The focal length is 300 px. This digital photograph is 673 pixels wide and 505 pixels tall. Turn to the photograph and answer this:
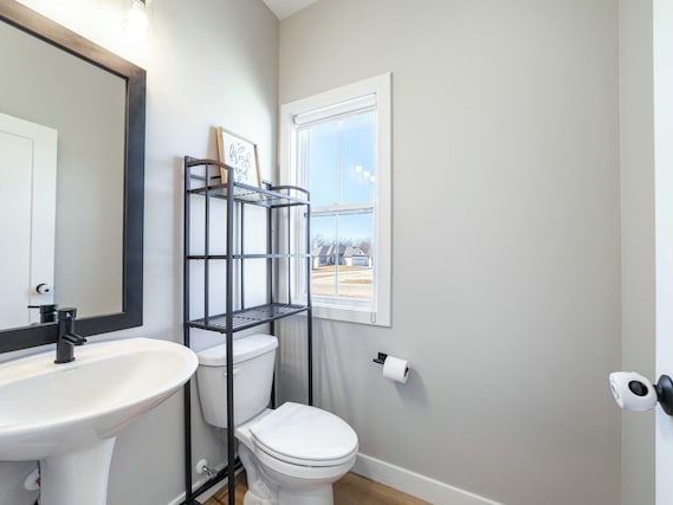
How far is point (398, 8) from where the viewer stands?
157cm

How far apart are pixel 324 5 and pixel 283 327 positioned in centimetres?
199

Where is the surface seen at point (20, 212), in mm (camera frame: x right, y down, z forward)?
(-980, -124, 898)

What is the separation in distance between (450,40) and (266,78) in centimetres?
106

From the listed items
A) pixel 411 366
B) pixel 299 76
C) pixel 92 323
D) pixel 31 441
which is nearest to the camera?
pixel 31 441

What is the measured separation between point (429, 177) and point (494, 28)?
0.69m

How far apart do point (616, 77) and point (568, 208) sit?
19.7 inches

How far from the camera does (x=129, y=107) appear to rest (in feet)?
3.77

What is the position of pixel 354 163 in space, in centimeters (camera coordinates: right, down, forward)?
(10, -53, 180)

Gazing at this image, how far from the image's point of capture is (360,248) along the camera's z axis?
5.88 ft

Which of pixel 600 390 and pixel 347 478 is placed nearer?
pixel 600 390

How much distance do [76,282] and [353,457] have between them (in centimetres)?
122

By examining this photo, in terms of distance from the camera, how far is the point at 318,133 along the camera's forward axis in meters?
1.94

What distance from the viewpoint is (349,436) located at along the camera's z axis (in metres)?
1.25

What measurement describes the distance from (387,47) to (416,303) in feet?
4.45

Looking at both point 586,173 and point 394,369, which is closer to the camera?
point 586,173

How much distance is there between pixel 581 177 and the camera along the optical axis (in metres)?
1.20

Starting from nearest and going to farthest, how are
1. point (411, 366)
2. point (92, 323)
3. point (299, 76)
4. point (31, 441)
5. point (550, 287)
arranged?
point (31, 441)
point (92, 323)
point (550, 287)
point (411, 366)
point (299, 76)

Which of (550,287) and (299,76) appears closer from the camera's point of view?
(550,287)

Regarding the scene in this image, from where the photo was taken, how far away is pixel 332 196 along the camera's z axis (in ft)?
6.12

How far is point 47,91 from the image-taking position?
0.97 m

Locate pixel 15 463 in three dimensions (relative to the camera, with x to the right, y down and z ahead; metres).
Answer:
(-0.96, 0.63, 0.87)

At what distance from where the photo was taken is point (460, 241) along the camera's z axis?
4.67ft
